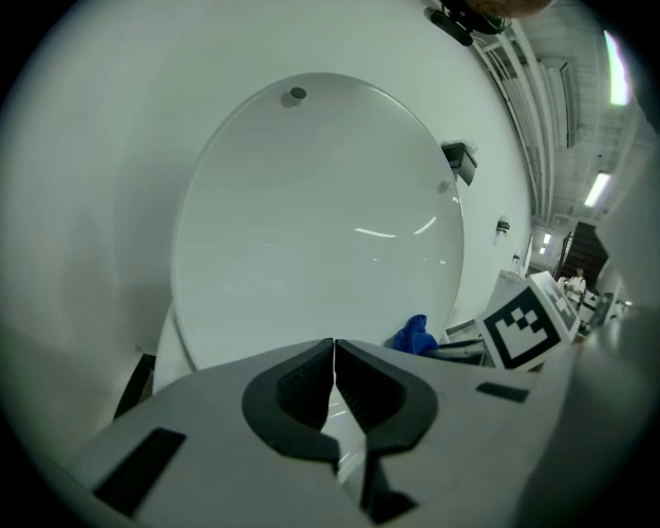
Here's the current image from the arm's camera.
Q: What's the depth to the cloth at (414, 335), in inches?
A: around 8in
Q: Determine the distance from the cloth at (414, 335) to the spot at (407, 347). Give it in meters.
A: around 0.02m
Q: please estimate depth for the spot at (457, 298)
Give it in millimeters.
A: around 968mm
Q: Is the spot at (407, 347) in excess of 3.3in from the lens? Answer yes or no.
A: yes
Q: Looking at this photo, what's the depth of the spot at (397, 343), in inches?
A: around 8in
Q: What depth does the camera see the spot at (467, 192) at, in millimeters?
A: around 674mm
